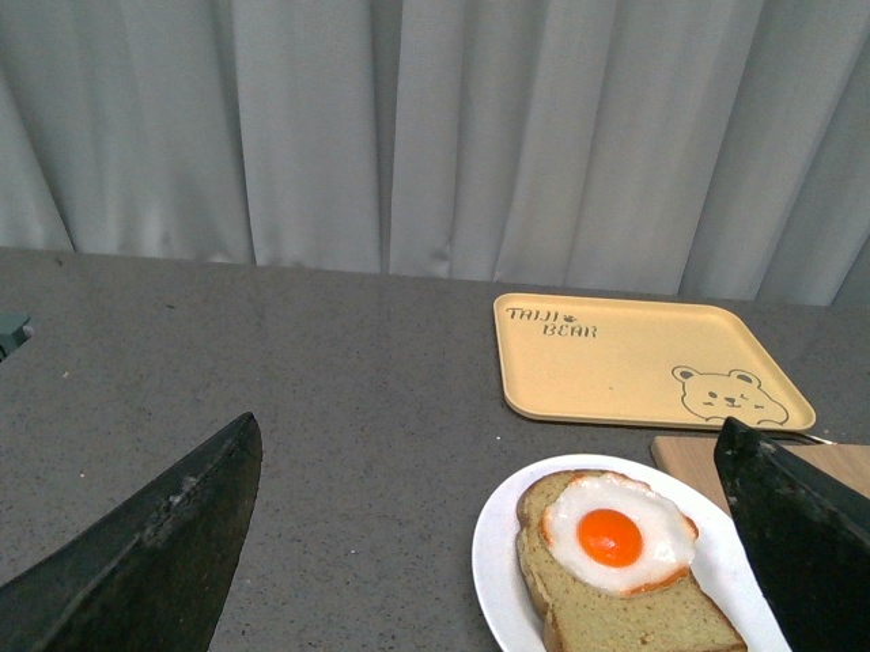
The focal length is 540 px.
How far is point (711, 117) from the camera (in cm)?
61.3
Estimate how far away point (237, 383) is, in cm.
53.5
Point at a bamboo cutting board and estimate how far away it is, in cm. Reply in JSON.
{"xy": [684, 458], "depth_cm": 46.8}
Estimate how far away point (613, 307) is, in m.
0.701
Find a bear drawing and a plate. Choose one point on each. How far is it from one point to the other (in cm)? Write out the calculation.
Bear drawing: at (736, 394), depth ≈ 56.5 cm
Plate: at (503, 580), depth ≈ 34.7 cm
Offset across the image ≈ 28.8 cm
Depth offset = 56.5 - 34.7 = 21.8 cm
Straight-line distance = √(offset across the image² + depth offset²) = √(28.8² + 21.8²) = 36.1 cm
